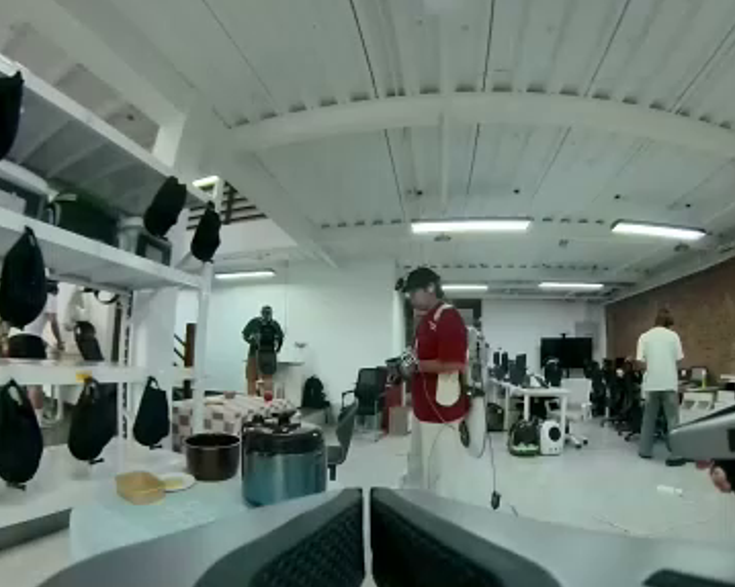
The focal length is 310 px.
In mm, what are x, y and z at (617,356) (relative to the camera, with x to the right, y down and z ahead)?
(4307, 966, 4430)

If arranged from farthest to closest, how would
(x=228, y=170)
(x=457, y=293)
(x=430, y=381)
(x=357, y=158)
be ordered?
(x=457, y=293)
(x=357, y=158)
(x=228, y=170)
(x=430, y=381)

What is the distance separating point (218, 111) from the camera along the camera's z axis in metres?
2.147

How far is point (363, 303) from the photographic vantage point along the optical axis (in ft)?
16.615

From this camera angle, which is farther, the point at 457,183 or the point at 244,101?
the point at 457,183

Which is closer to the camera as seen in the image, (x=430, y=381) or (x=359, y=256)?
(x=430, y=381)

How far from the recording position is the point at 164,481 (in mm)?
809

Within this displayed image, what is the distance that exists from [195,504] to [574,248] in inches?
204.01

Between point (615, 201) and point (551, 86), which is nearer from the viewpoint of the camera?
point (551, 86)

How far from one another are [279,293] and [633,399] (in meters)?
6.009

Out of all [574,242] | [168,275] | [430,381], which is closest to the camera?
[168,275]

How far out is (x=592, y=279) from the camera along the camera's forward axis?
4688 mm

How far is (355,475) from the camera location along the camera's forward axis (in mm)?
2586

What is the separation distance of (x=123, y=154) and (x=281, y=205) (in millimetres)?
2379

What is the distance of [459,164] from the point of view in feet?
9.110

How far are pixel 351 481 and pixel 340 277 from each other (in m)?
3.387

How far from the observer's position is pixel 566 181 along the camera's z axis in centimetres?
279.4

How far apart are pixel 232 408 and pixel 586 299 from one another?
18.386ft

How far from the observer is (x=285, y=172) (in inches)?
118.48

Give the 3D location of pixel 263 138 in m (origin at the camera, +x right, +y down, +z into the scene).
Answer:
(-0.799, -1.231, 2.265)

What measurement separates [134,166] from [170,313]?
887mm

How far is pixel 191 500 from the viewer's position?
72.2cm

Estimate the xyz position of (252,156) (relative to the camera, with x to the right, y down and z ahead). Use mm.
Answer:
(-1050, -1299, 2717)
